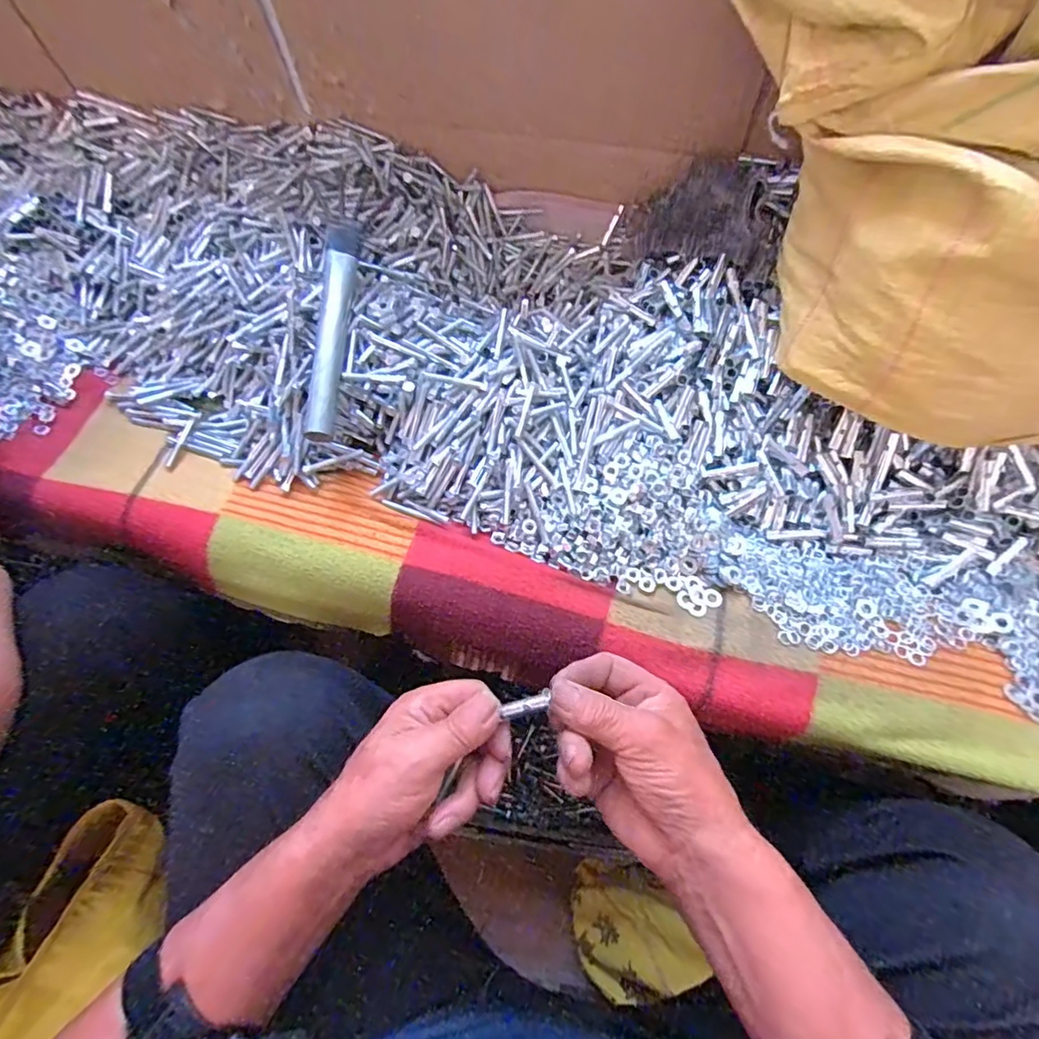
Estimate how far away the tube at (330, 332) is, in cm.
49.8
